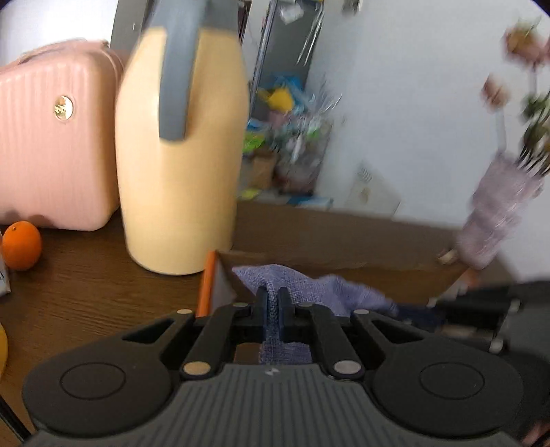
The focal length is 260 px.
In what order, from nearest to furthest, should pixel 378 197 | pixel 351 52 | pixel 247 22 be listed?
1. pixel 378 197
2. pixel 351 52
3. pixel 247 22

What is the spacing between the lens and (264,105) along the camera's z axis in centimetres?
250.2

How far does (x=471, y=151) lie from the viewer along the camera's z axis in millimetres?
654

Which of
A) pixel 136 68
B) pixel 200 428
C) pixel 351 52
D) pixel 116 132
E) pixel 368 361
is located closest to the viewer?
pixel 200 428

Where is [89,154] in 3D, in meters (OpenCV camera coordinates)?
(-0.200, -0.083, 0.218)

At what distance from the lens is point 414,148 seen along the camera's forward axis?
0.95 m

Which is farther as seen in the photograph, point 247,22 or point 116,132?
point 247,22

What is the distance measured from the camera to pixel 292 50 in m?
2.21

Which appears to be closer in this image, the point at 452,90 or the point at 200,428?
the point at 200,428

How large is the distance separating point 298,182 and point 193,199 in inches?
72.78

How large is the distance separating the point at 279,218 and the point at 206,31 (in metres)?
0.30

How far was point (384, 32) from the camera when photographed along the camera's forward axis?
3.488ft

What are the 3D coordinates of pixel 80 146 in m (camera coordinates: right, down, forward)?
(-0.208, -0.091, 0.209)

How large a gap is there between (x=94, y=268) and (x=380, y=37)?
1698mm

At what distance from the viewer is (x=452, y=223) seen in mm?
741

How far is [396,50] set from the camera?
99.7 cm

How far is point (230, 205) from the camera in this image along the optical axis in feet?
0.88

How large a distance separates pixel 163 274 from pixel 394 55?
1.46 metres

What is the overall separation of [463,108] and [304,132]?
1.22 metres

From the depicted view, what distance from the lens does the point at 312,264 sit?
24.6 centimetres

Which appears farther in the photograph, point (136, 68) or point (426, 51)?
point (426, 51)

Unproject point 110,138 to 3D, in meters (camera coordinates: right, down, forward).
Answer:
(-0.178, -0.100, 0.227)

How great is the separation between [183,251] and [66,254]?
17.7 cm
